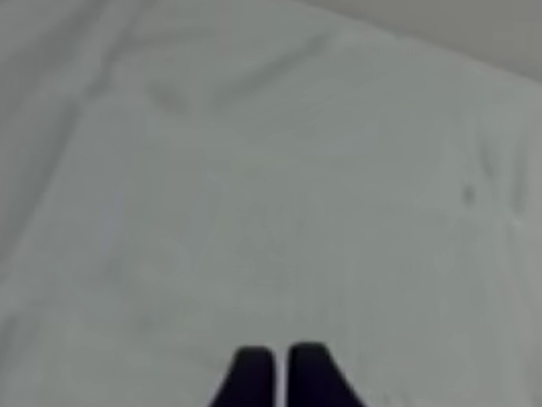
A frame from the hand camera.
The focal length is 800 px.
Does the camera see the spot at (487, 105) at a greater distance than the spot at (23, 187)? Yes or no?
yes
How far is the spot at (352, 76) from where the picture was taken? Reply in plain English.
It's about 57 centimeters away.
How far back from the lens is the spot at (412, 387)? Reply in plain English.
Estimated at 36 centimeters.
